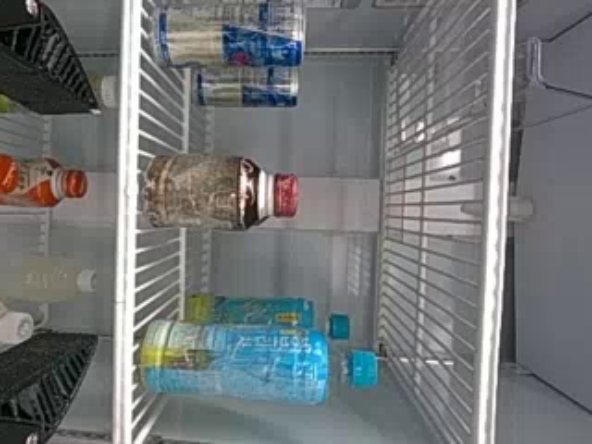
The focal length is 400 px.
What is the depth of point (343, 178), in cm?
63.2
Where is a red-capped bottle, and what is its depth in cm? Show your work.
Position in the image: (208, 191)
Edges: (144, 189), (296, 194)
Apparent size = sqrt((296 - 144)**2 + (194 - 189)**2) = 152 px
Real size ~ 12.7 cm
Depth = focal length * real size / apparent size = 400 * 12.7 / 152 = 33.4 cm
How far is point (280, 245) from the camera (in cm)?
66.2
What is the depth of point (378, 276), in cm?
63.4
